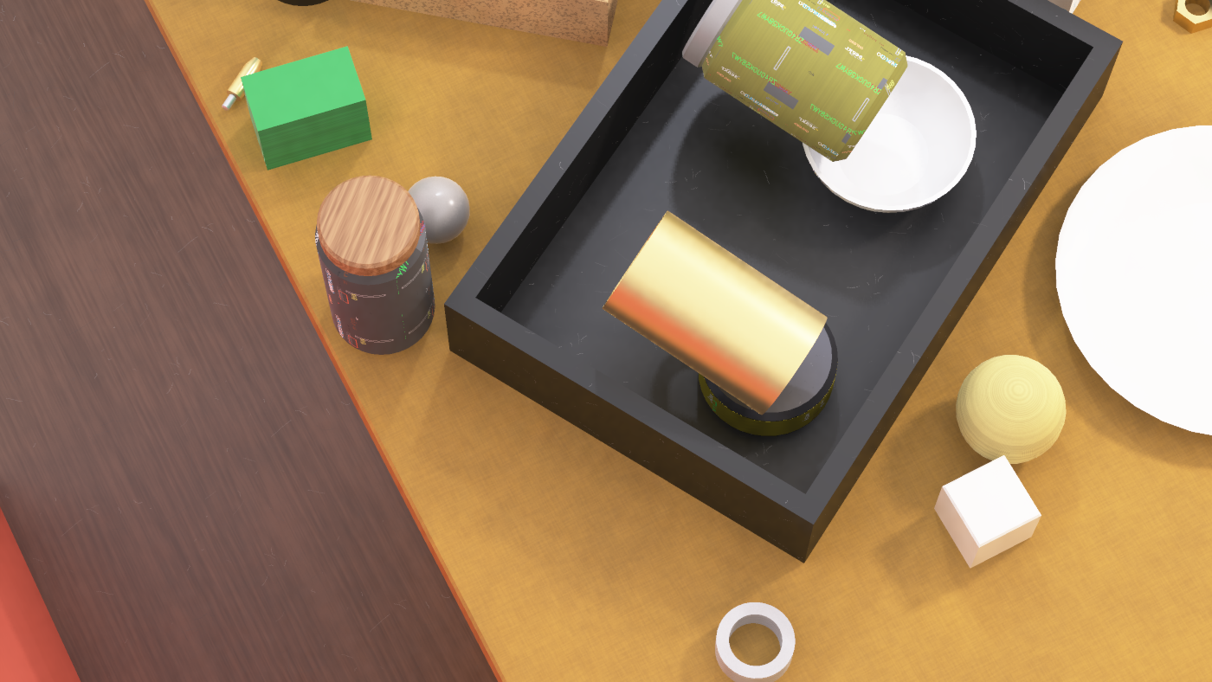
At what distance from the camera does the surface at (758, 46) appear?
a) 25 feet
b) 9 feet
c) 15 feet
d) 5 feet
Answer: d
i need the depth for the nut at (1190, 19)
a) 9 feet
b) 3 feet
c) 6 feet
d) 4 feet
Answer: c
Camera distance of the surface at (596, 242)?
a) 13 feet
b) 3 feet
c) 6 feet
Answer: c
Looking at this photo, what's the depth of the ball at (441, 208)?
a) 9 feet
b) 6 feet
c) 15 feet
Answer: b
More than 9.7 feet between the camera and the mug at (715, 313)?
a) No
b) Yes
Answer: a
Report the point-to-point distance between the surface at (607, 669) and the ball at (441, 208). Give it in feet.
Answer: 1 foot
